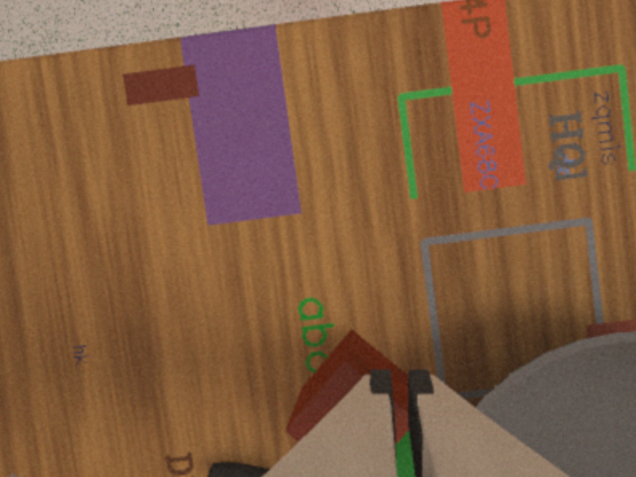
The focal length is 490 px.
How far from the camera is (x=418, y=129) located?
0.170m

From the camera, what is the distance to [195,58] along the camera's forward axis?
0.583 feet

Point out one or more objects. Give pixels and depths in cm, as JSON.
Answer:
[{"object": "plug", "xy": [235, 476], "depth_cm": 19.1}]

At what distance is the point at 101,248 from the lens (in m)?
0.194

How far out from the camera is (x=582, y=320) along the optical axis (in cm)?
17.2

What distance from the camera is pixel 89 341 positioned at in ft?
0.655

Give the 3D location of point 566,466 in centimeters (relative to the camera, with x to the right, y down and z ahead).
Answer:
(9.1, 8.3, 17.8)

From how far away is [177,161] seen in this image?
0.605 feet

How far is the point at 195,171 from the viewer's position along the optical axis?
184mm

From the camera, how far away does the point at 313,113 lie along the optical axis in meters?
0.175

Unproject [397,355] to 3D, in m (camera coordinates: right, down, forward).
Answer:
(0.030, 0.043, 0.184)
